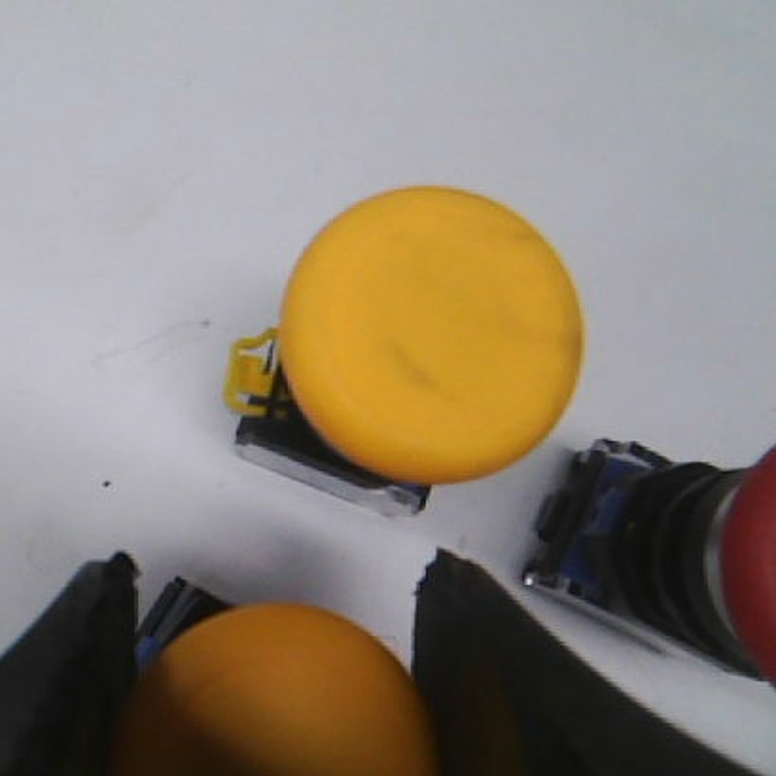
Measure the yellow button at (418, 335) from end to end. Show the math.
Actual span: about 3.7 cm
Opposite edges: (281, 335), (582, 335)
Span in the image = 582 - 281 = 301 px
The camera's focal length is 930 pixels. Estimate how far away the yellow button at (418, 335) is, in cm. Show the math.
Distance = focal length * actual span / span in the image = 930 * 3.7 / 301 = 11.4 cm
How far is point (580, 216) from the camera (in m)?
0.199
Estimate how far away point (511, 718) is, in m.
0.090
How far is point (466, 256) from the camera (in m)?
0.115
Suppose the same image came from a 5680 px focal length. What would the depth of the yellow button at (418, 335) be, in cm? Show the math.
Distance = focal length * actual span / span in the image = 5680 * 3.7 / 301 = 69.8 cm
